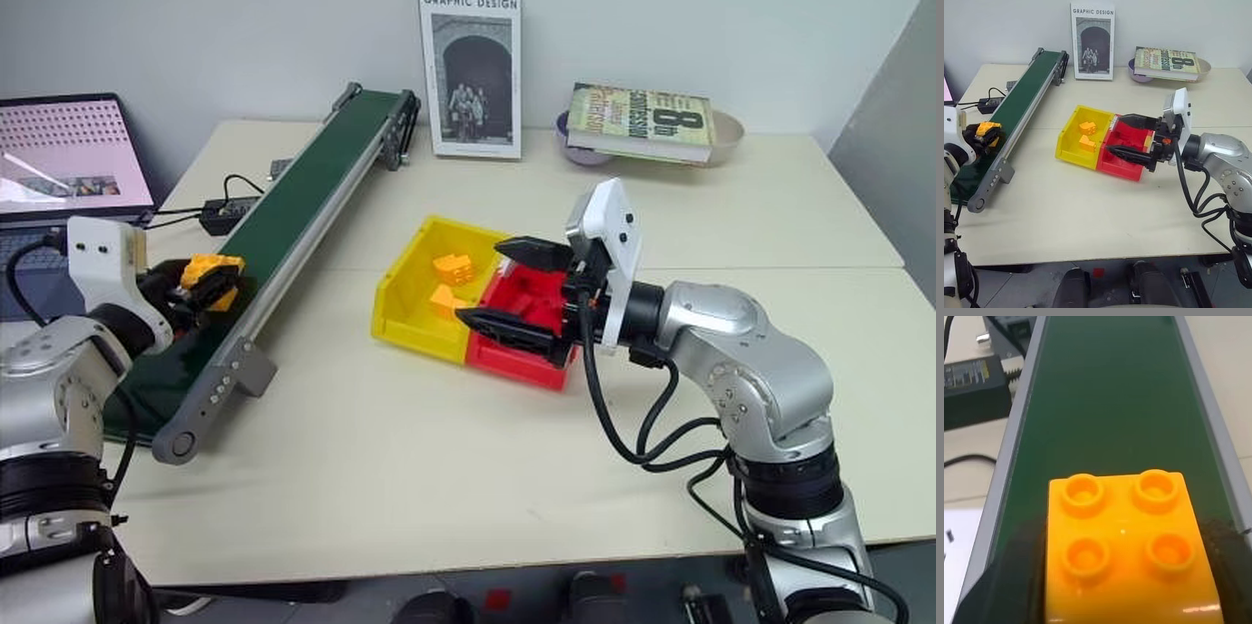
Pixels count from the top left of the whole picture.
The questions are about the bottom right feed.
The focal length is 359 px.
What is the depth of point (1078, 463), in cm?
15.8
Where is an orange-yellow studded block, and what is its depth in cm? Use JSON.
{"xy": [1132, 581], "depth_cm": 6.6}
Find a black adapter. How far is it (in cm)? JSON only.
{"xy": [949, 401], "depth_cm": 28.8}
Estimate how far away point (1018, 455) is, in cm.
16.0
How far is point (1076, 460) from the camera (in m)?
0.159
